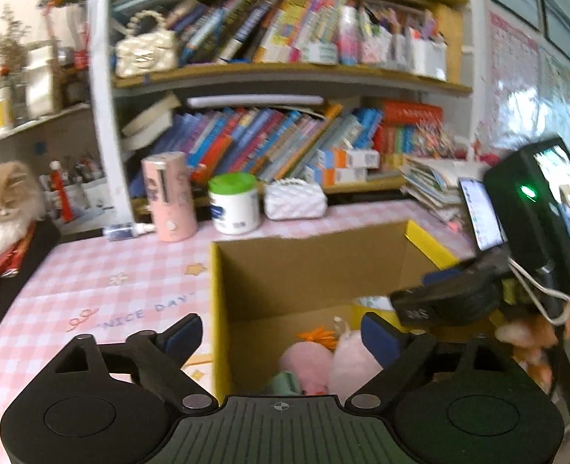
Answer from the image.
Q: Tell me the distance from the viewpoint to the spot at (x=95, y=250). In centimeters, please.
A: 52.5 centimeters
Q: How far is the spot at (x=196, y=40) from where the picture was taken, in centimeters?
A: 50.3 centimeters
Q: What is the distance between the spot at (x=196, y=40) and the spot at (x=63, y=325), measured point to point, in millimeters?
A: 599 millimeters
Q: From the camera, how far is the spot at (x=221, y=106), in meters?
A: 0.593 meters
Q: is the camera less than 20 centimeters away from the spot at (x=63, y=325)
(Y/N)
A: N
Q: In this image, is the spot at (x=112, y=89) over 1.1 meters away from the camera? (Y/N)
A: N
